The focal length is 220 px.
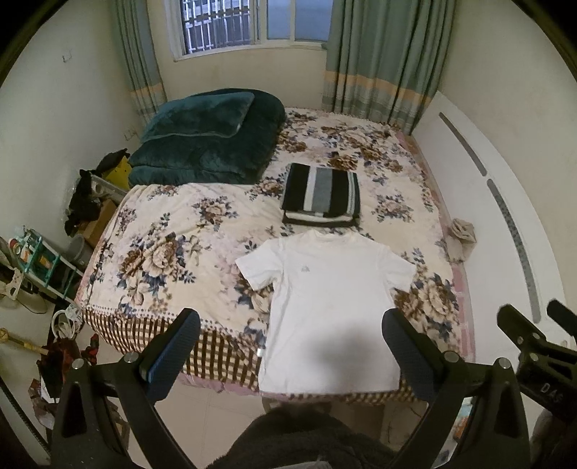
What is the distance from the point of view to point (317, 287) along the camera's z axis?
0.737 m

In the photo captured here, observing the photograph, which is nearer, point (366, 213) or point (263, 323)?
point (263, 323)

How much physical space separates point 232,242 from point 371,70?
4.891 ft

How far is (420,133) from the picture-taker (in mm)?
1287

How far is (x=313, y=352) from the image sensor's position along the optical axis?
2.032 ft

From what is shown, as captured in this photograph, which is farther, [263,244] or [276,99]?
[276,99]

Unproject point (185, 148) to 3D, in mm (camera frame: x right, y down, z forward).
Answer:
(-535, -489, 949)

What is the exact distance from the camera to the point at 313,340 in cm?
63.9

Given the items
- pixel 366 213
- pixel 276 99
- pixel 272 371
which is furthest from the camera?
pixel 276 99

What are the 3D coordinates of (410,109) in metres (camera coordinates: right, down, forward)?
(0.919, -1.051, 1.292)

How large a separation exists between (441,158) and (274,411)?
1655 mm

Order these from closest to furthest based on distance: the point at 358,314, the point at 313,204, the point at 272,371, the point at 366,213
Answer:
the point at 272,371
the point at 358,314
the point at 313,204
the point at 366,213

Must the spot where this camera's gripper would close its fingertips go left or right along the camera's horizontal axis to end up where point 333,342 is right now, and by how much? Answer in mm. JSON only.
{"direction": "right", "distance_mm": 132}

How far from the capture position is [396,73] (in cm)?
108.3

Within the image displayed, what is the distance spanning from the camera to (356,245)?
0.836 metres

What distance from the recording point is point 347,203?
2.587ft

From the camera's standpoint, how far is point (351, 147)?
1.156 m

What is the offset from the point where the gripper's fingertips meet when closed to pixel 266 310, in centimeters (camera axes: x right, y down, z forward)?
(-7.9, 17.5, 56.4)

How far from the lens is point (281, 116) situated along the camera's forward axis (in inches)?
46.99

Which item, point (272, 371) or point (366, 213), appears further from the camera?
point (366, 213)

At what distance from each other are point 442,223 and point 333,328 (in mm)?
766

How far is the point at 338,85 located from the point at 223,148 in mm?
1045

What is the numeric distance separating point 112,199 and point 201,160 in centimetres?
107.8

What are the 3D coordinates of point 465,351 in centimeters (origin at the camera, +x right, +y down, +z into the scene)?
(69.6, 42.0, 60.1)

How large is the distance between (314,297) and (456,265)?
688 millimetres

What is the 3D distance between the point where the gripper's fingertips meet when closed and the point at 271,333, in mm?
575

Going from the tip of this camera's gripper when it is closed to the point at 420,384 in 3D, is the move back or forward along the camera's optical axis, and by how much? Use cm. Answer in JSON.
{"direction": "back", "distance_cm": 6.4}
